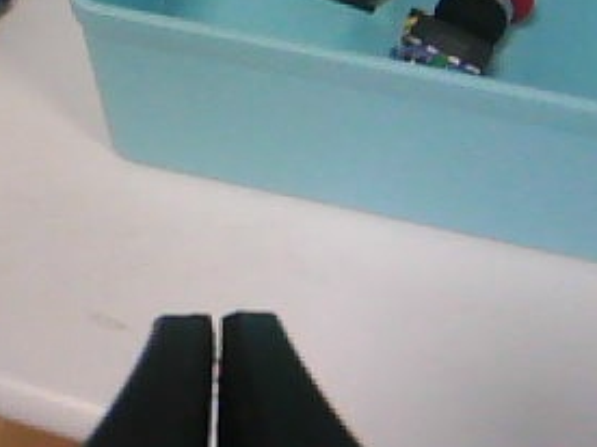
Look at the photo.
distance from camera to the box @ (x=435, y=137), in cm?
Around 35.9 centimetres.

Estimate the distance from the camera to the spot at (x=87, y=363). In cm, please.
Around 38.0 centimetres.

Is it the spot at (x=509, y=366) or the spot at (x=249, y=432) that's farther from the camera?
The spot at (x=509, y=366).

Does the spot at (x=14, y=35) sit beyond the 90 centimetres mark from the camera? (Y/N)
N.

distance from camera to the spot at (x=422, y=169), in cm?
Around 38.2 centimetres.

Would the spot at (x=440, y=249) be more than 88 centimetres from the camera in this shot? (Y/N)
N.

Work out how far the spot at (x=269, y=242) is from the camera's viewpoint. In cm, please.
Around 41.3 centimetres.

